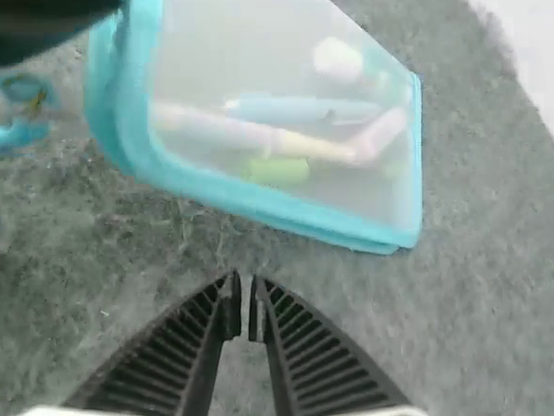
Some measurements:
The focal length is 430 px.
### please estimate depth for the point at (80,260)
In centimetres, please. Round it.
20 centimetres from the camera.

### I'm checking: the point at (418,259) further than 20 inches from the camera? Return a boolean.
false

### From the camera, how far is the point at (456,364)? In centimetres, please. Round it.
26 centimetres.

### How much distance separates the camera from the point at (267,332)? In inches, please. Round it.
Its depth is about 4 inches.

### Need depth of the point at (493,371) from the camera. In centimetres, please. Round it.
Depth: 27 centimetres.

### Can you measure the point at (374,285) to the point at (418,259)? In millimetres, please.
~40 millimetres

